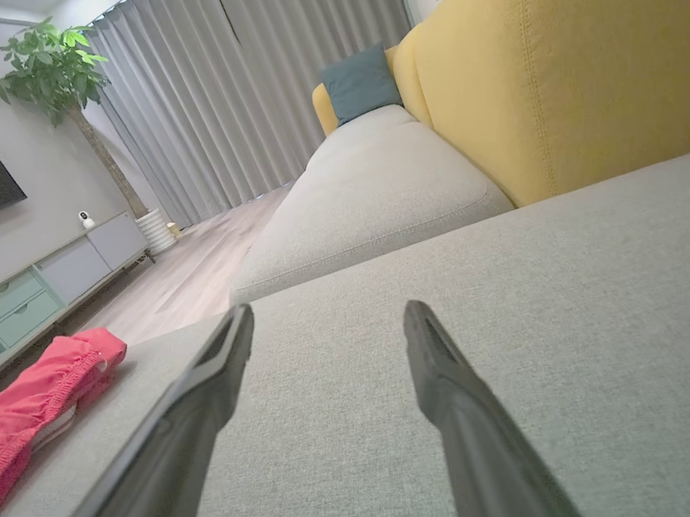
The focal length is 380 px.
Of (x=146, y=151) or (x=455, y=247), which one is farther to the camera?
(x=146, y=151)

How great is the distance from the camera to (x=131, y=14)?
11.190 feet

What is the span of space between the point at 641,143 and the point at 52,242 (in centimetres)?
335.7

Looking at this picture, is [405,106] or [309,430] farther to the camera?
[405,106]

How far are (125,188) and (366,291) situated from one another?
3650 millimetres

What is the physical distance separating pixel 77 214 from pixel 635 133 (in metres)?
3.566

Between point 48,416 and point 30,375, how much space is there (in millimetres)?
84

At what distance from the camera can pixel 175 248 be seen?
3.319 metres

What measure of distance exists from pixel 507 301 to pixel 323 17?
12.330 feet

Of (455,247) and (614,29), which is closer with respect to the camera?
(455,247)

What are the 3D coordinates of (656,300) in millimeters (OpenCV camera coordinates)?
(193, 26, 236)

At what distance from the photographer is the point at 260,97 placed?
3.642 meters

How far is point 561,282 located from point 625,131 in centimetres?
34.7

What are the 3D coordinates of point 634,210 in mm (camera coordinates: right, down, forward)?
(252, -41, 337)

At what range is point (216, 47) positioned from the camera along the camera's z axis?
348.7 centimetres

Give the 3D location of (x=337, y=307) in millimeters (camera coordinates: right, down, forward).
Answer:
(-9, 51, 387)

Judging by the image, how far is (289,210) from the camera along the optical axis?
0.983 m

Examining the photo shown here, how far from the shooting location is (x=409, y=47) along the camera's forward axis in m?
1.614

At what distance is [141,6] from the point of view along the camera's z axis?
3385 millimetres

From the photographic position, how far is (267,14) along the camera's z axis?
11.075 feet

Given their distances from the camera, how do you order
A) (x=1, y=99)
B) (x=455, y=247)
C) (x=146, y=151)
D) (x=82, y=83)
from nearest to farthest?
1. (x=455, y=247)
2. (x=1, y=99)
3. (x=82, y=83)
4. (x=146, y=151)

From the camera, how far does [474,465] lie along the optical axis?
64mm

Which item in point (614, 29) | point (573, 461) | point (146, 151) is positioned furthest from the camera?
point (146, 151)
